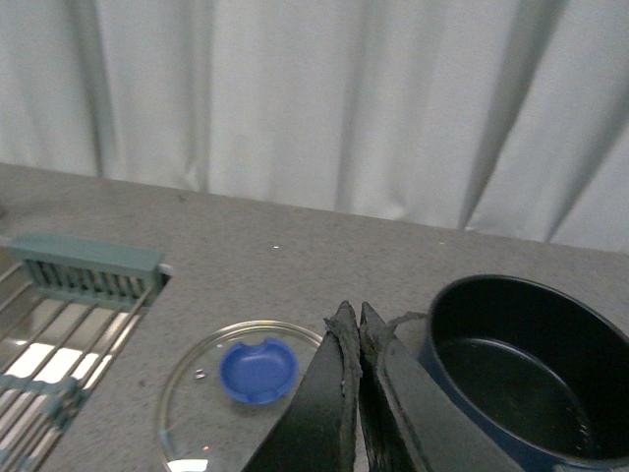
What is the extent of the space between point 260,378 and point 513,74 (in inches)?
17.50

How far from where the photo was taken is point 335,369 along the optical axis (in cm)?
7.4

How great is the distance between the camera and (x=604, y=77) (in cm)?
45.1

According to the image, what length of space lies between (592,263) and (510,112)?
0.249 meters

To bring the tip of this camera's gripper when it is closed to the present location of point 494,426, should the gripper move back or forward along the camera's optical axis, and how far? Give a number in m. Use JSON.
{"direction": "forward", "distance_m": 0.146}

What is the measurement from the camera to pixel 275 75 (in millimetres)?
498

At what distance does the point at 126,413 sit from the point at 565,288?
51.9 cm

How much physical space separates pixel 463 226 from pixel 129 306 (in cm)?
48.4

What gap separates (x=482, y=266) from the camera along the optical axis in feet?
1.722

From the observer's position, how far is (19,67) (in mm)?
545

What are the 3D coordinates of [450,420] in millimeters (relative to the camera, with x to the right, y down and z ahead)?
(22, 29, 63)

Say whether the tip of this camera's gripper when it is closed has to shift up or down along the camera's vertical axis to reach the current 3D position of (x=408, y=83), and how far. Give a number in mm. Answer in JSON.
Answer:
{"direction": "up", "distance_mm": 217}

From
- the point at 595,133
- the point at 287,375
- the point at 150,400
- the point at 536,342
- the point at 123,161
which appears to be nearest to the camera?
the point at 287,375

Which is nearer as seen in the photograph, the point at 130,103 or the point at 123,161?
the point at 130,103

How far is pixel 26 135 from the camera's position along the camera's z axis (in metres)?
0.618

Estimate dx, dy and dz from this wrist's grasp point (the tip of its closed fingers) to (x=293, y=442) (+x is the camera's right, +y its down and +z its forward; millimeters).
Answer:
(-13, 12, -43)

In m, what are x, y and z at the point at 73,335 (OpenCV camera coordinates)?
(-0.289, 0.112, 0.466)

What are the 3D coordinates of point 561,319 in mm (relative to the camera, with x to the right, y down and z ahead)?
(230, 71, 361)

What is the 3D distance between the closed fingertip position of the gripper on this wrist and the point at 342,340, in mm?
20

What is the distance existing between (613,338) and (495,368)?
103 millimetres

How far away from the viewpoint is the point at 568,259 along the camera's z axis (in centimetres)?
55.2

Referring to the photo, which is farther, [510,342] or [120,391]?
[510,342]

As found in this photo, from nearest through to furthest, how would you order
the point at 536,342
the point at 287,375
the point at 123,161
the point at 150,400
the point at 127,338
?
the point at 287,375 < the point at 150,400 < the point at 536,342 < the point at 127,338 < the point at 123,161

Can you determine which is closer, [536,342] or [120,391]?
[120,391]

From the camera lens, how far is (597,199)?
1.721ft

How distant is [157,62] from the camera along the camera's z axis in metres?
0.511

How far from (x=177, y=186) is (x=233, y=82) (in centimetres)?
20.2
